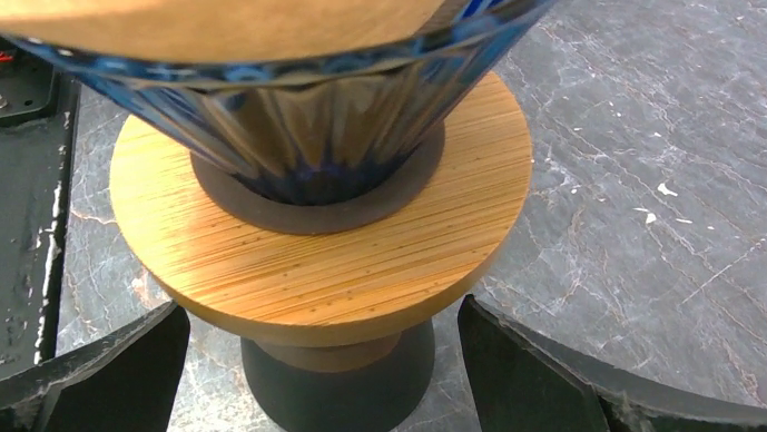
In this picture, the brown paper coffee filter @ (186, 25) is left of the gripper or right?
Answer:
left
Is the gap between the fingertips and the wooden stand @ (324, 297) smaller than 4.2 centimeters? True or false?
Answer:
false
